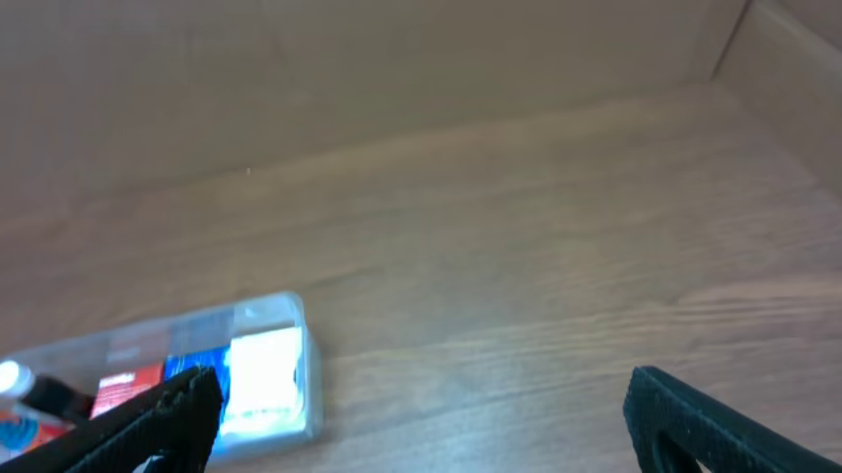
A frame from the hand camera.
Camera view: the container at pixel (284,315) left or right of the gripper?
Left, judging by the image.

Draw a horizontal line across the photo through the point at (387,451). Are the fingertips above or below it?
The fingertips appear above the point at (387,451) in the photo.

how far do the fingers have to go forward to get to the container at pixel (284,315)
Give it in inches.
I'd say 12.3 inches.

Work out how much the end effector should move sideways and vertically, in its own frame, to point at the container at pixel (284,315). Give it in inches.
Move 5.8 inches to the left and 7.9 inches down.

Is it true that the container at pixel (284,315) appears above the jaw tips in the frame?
Yes.

